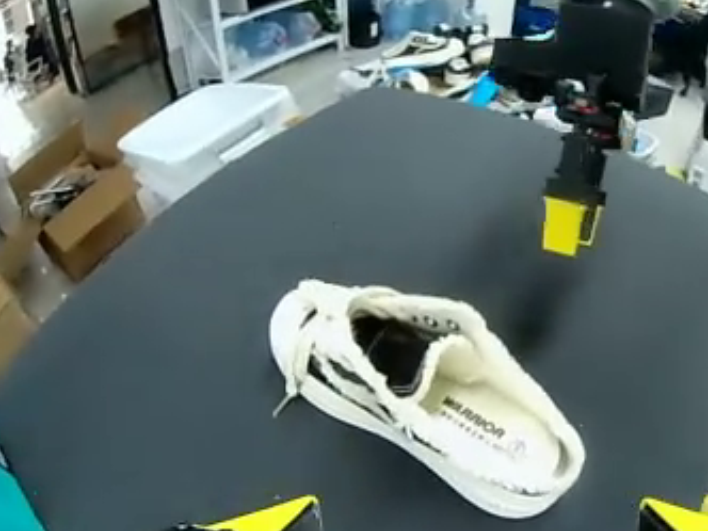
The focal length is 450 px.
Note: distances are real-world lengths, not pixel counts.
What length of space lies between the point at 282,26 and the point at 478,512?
11.269 ft

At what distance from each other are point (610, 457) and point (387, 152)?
0.483 m

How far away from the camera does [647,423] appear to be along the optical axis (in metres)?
0.286

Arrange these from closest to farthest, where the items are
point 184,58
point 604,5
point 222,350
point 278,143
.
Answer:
point 604,5 < point 222,350 < point 278,143 < point 184,58

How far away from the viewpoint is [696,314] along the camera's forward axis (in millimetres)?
355

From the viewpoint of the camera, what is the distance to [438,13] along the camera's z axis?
3451 millimetres

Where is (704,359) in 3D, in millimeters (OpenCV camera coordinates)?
(320, 77, 317)

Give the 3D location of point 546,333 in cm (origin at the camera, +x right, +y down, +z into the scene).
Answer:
(16.8, 5.8, 36.5)

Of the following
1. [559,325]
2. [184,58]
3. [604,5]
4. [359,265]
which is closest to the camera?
[604,5]

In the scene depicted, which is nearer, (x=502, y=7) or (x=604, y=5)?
(x=604, y=5)

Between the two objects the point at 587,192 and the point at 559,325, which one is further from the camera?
the point at 559,325

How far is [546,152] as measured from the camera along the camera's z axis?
1.948ft

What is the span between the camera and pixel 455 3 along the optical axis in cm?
338.5

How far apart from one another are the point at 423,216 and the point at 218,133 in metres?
0.536

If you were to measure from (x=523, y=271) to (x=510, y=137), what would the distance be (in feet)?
0.973

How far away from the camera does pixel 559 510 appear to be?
25.3 cm

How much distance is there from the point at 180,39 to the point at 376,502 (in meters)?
3.517

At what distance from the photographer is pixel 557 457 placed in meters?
0.254

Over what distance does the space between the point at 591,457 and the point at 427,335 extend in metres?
0.156

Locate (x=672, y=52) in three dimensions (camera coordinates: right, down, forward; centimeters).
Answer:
(235.3, -190.3, 270.2)

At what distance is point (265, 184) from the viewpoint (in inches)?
23.61

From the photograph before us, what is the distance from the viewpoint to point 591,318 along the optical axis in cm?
37.0

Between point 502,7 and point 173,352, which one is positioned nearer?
point 173,352
